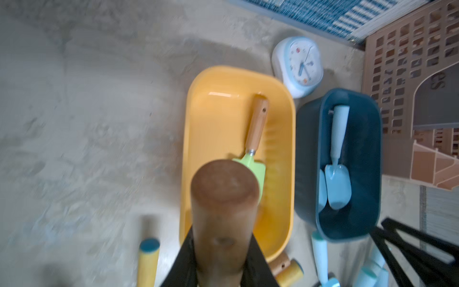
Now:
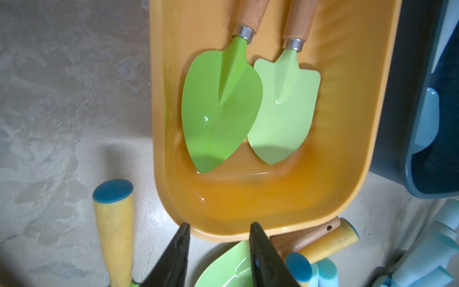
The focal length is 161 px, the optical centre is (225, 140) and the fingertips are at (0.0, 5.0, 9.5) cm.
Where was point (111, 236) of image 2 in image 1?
[145, 275]
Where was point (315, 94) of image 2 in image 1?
[263, 176]
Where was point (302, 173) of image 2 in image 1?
[262, 226]
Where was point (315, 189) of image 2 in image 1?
[268, 239]
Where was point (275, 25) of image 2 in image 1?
[241, 139]
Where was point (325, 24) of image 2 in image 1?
[268, 139]
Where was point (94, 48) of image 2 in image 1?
[143, 162]
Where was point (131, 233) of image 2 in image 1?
[154, 275]
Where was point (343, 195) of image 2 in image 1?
[280, 243]
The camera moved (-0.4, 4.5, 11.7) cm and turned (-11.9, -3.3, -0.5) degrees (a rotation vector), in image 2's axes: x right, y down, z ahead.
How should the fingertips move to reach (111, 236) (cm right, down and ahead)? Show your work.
Same point in image 1: (145, 275)
Lens distortion: small
With the camera's turn undone = (145, 275) rotated by (11.9, 3.3, 0.5) degrees = (165, 223)
Disparity in x = 165 - 111 = 54 px
Pixels from centre = 165 - 225 = -60 px
Depth = (focal length × move right - pixels from centre × move ahead) / disparity = (161 × (-0.4) - (-60) × 11.7) / 54 = (-64.4 - (-702)) / 54 = 637.6 / 54 = 11.8 cm
Right of the camera ≈ -8.3 cm
Down from the camera ≈ 6.6 cm
From the fingertips = (right, down, depth) - fingertips = (-8.3, 6.6, 11.8) - (0.0, 5.0, 9.5) = (-8.3, 1.6, 2.3) cm
Is that point where the fingertips would close? no
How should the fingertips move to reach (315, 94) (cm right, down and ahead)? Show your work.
Same point in image 1: (263, 176)
Lens distortion: small, but non-square pixels can throw off triangulation
Depth by eye ≈ 15.9 cm
Right of the camera ≈ 9.0 cm
Down from the camera ≈ -4.3 cm
From the fingertips = (right, down, depth) - fingertips = (9.0, -4.3, 15.9) - (0.0, 5.0, 9.5) = (9.0, -9.3, 6.4) cm
Is that point where the fingertips would close? no
